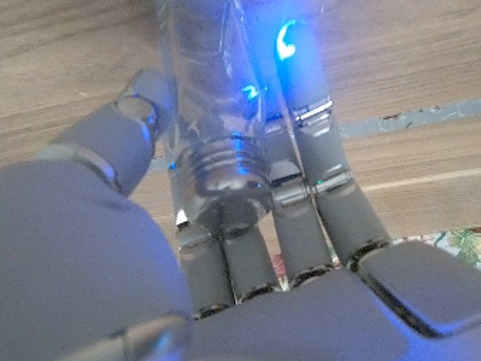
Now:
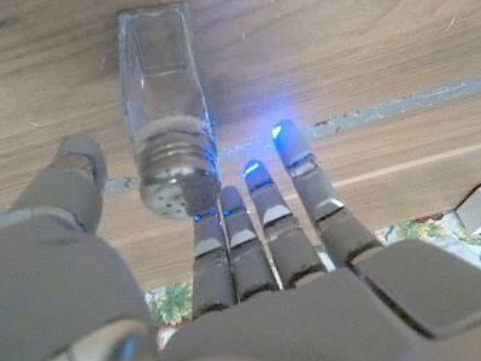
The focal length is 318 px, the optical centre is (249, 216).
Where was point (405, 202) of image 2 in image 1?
[464, 209]
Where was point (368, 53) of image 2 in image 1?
[466, 39]
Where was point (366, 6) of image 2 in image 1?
out of view
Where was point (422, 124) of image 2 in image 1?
out of view
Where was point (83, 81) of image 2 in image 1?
[136, 51]
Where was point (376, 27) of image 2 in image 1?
out of view
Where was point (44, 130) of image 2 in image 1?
[92, 100]
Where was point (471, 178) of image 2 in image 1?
out of view
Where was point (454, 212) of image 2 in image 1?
out of view
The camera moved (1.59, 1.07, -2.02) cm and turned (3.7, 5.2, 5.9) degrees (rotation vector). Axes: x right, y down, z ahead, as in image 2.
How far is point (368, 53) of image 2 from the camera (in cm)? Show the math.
In image 1: (466, 39)
Lens distortion: small, but non-square pixels can throw off triangulation
Depth by eye ≈ 21.7 cm
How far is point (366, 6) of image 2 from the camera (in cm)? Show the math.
In image 1: out of view, so can't triangulate
Depth by eye ≈ 18.8 cm
